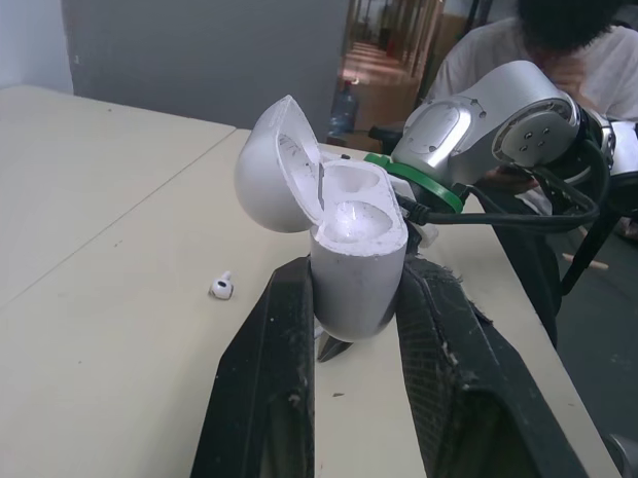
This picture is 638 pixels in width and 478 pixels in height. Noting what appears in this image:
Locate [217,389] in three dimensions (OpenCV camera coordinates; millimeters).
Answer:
(-16, 23, 63)

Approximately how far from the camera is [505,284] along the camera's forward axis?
36.9 cm

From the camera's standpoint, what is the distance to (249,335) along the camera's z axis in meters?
0.069

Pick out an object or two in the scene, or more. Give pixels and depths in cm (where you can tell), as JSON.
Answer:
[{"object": "case", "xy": [352, 272], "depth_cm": 7.9}, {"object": "person", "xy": [568, 42]}]

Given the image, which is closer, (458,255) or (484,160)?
(484,160)

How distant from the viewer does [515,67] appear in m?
0.252

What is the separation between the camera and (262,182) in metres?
0.086

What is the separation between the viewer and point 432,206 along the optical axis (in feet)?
0.844

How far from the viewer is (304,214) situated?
8.6cm

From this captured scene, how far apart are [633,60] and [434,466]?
119.7 cm

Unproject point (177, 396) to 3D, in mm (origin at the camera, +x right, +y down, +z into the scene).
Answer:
(-77, 86, 221)

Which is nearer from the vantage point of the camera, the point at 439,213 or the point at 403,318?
the point at 403,318

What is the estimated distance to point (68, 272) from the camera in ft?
0.985

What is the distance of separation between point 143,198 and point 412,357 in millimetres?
389

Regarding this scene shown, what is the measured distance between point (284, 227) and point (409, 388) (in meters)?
0.043

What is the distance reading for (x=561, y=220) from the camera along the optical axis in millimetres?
241

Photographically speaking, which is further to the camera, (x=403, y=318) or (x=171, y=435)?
(x=171, y=435)

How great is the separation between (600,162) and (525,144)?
0.056m
